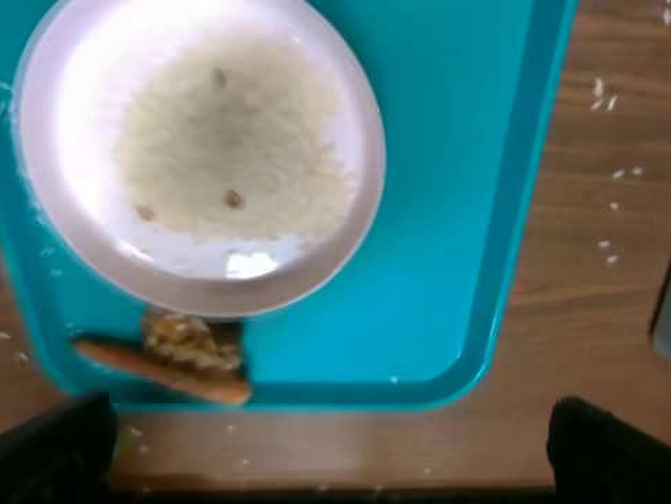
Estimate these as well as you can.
Q: From which side should air be blown at the white bowl @ (104, 41) to move it toward the photo's middle, right or left?
A: left
Q: Relative to the white bowl @ (104, 41), is the camera's pointing error a leftward one?
A: no
